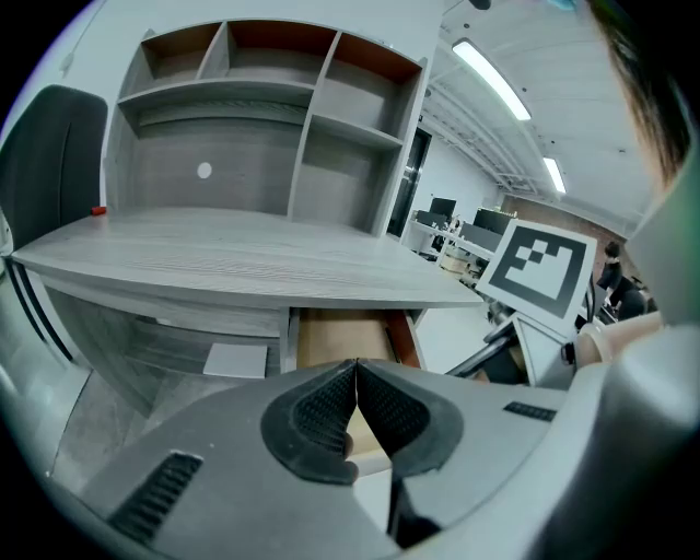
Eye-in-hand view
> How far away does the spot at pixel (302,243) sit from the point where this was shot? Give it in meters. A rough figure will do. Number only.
0.26
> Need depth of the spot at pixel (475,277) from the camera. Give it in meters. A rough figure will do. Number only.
3.31
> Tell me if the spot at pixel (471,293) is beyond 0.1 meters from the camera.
yes
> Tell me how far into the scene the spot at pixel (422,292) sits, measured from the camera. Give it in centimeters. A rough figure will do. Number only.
20
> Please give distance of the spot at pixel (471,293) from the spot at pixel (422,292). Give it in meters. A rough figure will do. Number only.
0.13
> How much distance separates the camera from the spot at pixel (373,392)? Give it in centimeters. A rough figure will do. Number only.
8
